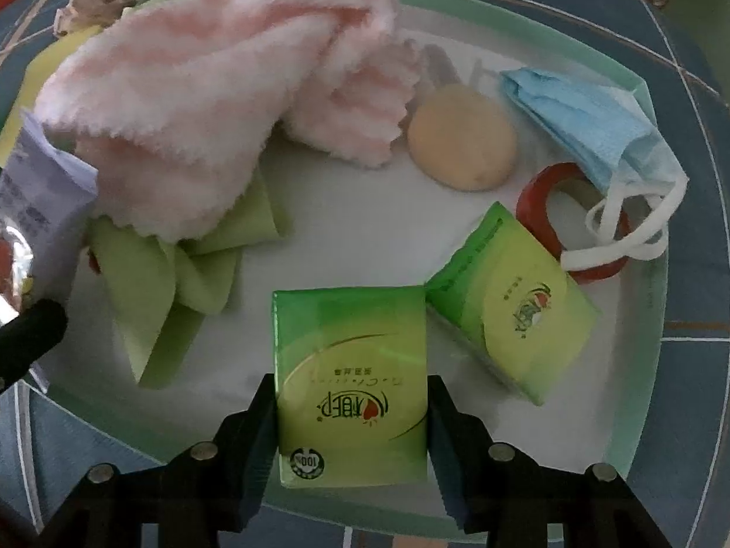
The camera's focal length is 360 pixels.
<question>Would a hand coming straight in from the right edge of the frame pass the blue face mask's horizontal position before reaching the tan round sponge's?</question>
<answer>Yes.</answer>
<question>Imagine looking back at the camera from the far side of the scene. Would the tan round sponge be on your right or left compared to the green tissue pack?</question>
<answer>Left.</answer>
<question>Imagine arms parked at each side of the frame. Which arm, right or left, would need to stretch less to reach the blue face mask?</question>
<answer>Right.</answer>
